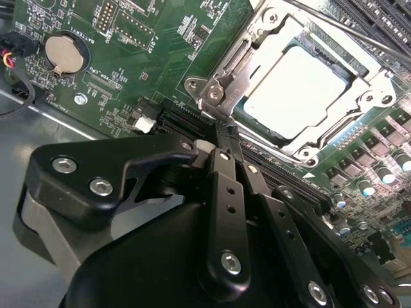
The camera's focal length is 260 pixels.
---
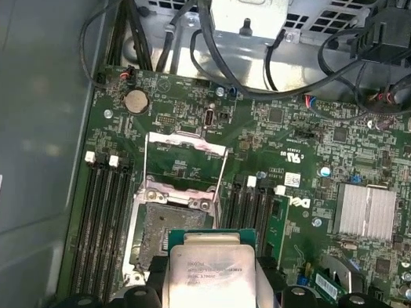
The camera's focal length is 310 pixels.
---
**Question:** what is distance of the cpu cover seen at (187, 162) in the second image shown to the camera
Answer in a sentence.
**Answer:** From the lens, the cpu cover seen at (187, 162) in the second image shown is about 27.2 centimeters away.

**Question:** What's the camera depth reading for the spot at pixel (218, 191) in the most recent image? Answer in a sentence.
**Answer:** The scene depth at the spot at pixel (218, 191) in the most recent image is 27.1 centimeters.

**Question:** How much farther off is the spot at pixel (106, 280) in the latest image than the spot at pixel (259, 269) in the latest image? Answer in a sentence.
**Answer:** How much farther the spot at pixel (106, 280) in the latest image is than the spot at pixel (259, 269) in the latest image from the camera: 11.7 centimeters.

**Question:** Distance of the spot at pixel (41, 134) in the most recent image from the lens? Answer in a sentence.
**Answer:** The spot at pixel (41, 134) in the most recent image lies at roughly 20.1 centimeters from the camera.

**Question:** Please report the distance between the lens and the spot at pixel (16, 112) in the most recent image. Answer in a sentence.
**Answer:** The spot at pixel (16, 112) in the most recent image lies at roughly 16.8 centimeters from the camera.

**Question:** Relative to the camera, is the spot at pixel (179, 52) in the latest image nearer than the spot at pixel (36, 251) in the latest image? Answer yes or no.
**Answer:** No

